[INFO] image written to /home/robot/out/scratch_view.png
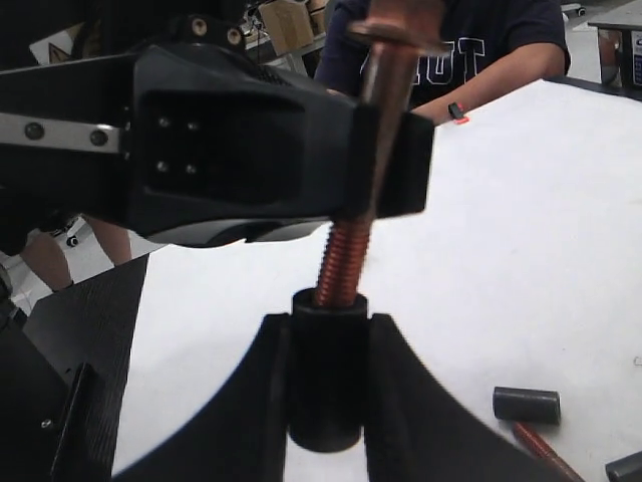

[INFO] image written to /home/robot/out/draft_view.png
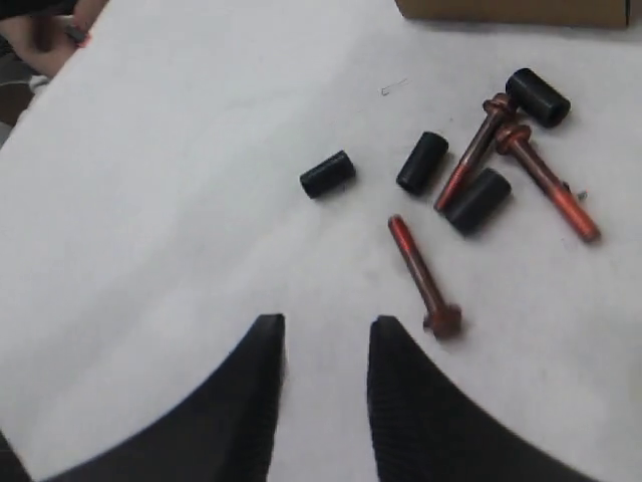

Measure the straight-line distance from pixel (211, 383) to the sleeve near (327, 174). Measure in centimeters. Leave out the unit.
23.9
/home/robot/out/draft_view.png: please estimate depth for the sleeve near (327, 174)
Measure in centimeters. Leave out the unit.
31.6
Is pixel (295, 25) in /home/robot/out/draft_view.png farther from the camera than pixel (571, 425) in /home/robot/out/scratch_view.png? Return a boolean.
true
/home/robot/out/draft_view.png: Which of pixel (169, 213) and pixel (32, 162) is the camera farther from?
pixel (32, 162)
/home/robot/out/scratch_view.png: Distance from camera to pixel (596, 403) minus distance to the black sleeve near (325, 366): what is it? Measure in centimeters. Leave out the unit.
17.5
